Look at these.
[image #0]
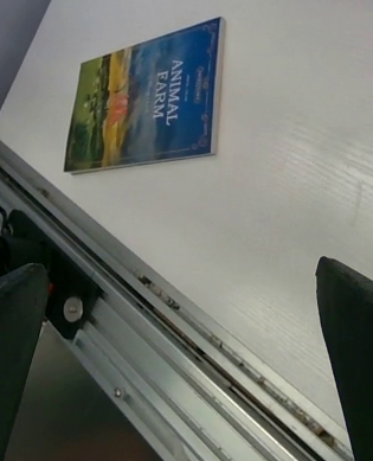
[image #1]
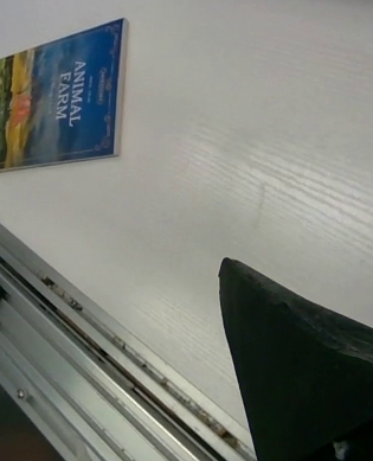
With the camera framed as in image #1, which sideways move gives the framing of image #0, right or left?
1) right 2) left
2
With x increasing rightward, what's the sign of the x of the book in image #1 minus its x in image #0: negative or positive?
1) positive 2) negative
2
